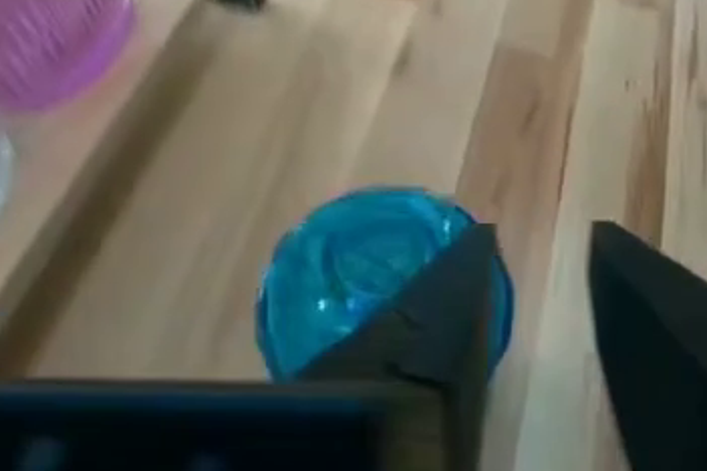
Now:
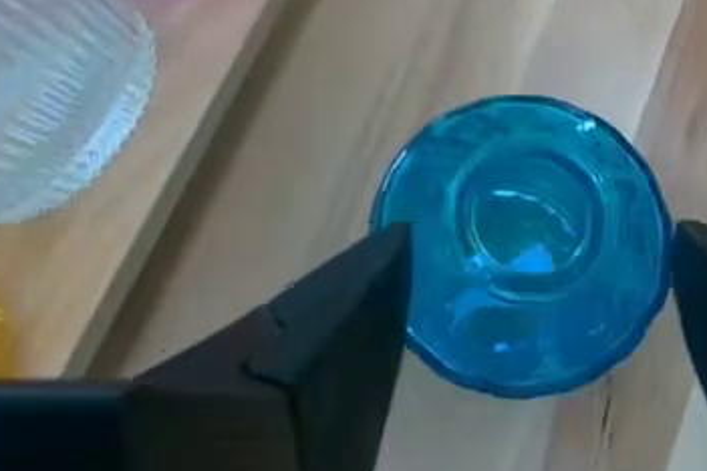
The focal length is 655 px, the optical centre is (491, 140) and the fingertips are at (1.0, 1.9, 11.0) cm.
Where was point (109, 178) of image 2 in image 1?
out of view
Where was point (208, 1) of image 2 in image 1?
[66, 119]
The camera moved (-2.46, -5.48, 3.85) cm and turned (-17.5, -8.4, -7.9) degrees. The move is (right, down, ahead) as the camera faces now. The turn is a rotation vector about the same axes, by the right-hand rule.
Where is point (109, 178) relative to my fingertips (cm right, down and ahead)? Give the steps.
In image 1: out of view, so can't triangulate
Estimated depth ≈ 17.5 cm
Right of the camera = (x − centre x) × depth ÷ focal length = (109 − 491) × 17.5 ÷ 655 = -10.2 cm
Down from the camera = (y − centre y) × depth ÷ focal length = (178 − 140) × 17.5 ÷ 655 = 1.0 cm
From the fingertips = (right, down, depth) − fingertips = (-10.2, 1.0, 17.5) − (1.0, 1.9, 11.0) = (-11.2, -0.9, 6.5) cm
Would the fingertips close on that exact spot? no
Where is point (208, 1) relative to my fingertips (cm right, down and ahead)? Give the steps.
In image 1: (66, 119)
Lens distortion: small
Corrected for the turn = (66, 119) rotated by (17.5, 8.4, 7.9) degrees = (188, -132)
Disparity in y = -132 − 1 = -133 px
Pixels from centre = -132 − 140 = -272 px
Depth = (focal length × move down − pixels from centre × move ahead) ÷ disparity = (655 × (-5.48) − (-272) × 3.85) ÷ (-133) = (-3589.4 − (-1047.2)) ÷ (-133) = -2542.2 ÷ (-133) = 19.1 cm
Right of the camera = (x − centre x) × depth ÷ focal length = (208 − 491) × 19.1 ÷ 655 = -8.3 cm
Down from the camera = (y − centre y) × depth ÷ focal length = (1 − 140) × 19.1 ÷ 655 = -4.1 cm
From the fingertips = (right, down, depth) − fingertips = (-8.3, -4.1, 19.1) − (1.0, 1.9, 11.0) = (-9.3, -6.0, 8.1) cm
Would the fingertips close on that exact spot? no
